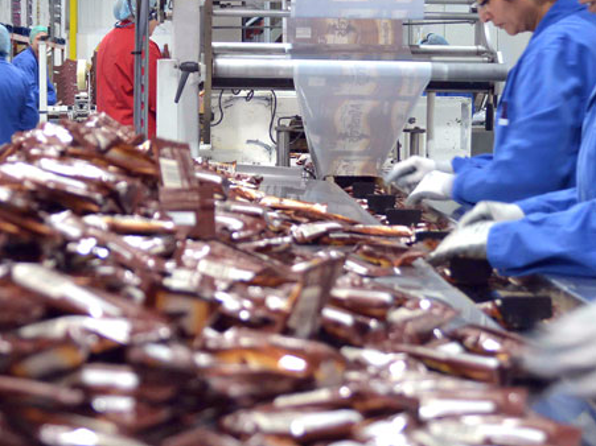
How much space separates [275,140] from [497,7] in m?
1.56

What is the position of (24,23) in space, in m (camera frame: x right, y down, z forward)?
(-3.78, -2.76, 14.63)

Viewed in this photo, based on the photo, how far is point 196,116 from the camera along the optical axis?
4.16 m

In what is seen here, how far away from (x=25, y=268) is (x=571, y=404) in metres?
0.76

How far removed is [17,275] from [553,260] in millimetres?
1491

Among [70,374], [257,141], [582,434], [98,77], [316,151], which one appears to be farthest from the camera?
[98,77]

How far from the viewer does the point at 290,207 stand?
8.51ft

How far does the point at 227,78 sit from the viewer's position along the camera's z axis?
4.00 metres

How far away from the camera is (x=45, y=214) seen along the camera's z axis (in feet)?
5.33

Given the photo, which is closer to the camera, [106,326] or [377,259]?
[106,326]

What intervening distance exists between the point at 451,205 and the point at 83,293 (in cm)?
264

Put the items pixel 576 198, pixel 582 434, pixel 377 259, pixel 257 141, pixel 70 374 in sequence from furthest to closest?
pixel 257 141
pixel 576 198
pixel 377 259
pixel 582 434
pixel 70 374

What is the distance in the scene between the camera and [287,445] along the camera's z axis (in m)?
1.10

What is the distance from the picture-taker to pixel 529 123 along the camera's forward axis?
3.27 meters

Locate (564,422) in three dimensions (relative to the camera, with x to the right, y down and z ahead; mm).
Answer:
(331, 247, 1374)

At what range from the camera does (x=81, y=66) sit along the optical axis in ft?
70.8

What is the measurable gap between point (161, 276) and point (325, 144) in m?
2.80

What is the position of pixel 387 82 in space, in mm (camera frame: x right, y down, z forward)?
(340, -535, 4067)

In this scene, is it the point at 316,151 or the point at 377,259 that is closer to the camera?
the point at 377,259

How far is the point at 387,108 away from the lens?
162 inches

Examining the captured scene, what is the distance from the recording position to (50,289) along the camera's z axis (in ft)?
3.94

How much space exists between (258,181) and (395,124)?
1.00m

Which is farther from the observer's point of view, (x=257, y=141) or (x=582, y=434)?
(x=257, y=141)
